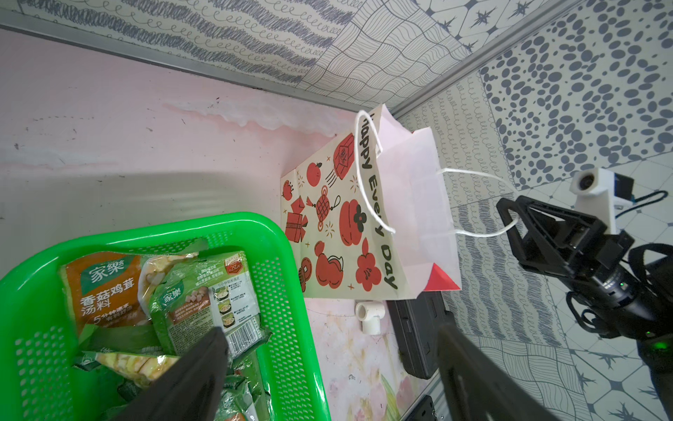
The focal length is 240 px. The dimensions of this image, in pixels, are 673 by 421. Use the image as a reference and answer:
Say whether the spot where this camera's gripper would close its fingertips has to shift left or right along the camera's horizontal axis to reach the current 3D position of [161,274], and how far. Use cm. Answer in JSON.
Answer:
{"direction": "left", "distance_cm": 20.4}

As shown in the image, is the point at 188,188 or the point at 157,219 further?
the point at 188,188

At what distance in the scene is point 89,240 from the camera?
0.21 meters

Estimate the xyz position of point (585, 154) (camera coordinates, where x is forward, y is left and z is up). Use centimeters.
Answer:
(49.3, -53.3, 9.9)

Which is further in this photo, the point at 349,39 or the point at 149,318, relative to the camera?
the point at 349,39

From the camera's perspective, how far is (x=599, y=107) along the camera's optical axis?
47.4 centimetres

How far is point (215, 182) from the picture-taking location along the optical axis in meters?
0.39

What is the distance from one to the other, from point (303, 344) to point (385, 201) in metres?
0.22

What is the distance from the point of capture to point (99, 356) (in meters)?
0.22

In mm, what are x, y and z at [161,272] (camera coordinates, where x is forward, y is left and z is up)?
(282, 204, -76)

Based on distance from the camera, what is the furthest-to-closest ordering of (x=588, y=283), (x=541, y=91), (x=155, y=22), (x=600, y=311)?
(x=541, y=91) > (x=155, y=22) > (x=600, y=311) > (x=588, y=283)

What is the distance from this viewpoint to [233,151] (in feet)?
1.38

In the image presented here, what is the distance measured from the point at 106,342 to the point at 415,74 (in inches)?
30.05

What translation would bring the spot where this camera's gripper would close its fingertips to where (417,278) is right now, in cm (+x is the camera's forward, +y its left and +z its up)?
(13.9, -8.5, -1.8)

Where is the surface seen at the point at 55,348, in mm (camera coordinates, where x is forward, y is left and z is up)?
(228, 268, -131)

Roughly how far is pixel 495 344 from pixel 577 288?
1.556 ft

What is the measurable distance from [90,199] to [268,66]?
1.198 feet

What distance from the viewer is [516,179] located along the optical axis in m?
0.59

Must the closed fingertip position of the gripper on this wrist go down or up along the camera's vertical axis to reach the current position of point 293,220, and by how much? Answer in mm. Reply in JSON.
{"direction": "up", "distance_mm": 25}

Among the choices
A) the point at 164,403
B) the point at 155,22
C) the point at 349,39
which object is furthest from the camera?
the point at 349,39

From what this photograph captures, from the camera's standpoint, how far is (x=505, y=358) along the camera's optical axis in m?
0.63

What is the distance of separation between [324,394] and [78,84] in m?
0.50

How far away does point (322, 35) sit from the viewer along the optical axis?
1.458 ft

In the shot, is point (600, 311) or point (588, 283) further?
point (600, 311)

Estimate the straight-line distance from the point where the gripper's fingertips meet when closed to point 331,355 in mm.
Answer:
412

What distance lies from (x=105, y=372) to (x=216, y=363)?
0.30 meters

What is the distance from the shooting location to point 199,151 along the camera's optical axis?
385 millimetres
